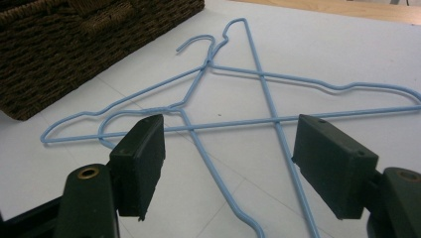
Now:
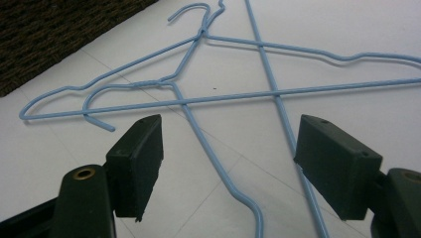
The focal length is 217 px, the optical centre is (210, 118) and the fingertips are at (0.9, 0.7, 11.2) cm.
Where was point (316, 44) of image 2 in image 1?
[312, 74]
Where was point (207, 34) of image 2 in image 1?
[212, 64]
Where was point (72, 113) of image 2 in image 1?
[88, 137]
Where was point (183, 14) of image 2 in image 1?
[190, 45]
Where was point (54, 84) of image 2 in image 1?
[72, 110]
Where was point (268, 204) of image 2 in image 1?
[269, 225]
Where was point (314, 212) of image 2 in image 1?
[312, 233]
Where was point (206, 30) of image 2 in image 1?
[211, 61]
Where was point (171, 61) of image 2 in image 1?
[179, 89]
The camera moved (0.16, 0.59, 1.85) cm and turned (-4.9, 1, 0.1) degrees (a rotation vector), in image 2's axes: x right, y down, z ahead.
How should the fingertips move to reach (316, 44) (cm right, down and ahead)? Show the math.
Same point in image 1: (312, 74)
Lens distortion: small
With the camera's turn undone = (312, 74) rotated by (4.9, -1, -0.1) degrees = (309, 55)
Disparity in y = 55 − 44 = 11 px
Pixels from centre = 55 − 118 = -63 px
Depth = (focal length × move down − pixels from centre × move ahead) ÷ disparity = (217 × 0.59 − (-63) × 1.85) ÷ 11 = (128.03 − (-116.55)) ÷ 11 = 244.58 ÷ 11 = 22.2 cm
Right of the camera = (x − centre x) × depth ÷ focal length = (316 − 210) × 22.2 ÷ 217 = 10.8 cm
Down from the camera = (y − centre y) × depth ÷ focal length = (44 − 118) × 22.2 ÷ 217 = -7.6 cm
From the fingertips = (right, down, depth) − fingertips = (10.8, -7.6, 22.2) − (0.9, 0.7, 11.2) = (9.9, -8.3, 11.0) cm
Between the fingers? no
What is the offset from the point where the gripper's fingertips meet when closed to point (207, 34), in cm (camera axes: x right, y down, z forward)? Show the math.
Same point in image 1: (212, 64)
Lens distortion: small
With the camera's turn undone = (212, 64) rotated by (4.9, -1, -0.1) degrees = (208, 44)
Disparity in y = 44 − 34 = 10 px
Pixels from centre = 44 − 118 = -74 px
Depth = (focal length × move down − pixels from centre × move ahead) ÷ disparity = (217 × 0.59 − (-74) × 1.85) ÷ 10 = (128.03 − (-136.9)) ÷ 10 = 264.93 ÷ 10 = 26.5 cm
Right of the camera = (x − centre x) × depth ÷ focal length = (207 − 210) × 26.5 ÷ 217 = -0.4 cm
Down from the camera = (y − centre y) × depth ÷ focal length = (34 − 118) × 26.5 ÷ 217 = -10.3 cm
From the fingertips = (right, down, depth) − fingertips = (-0.4, -10.3, 26.5) − (0.9, 0.7, 11.2) = (-1.3, -11.0, 15.3) cm
Between the fingers? no
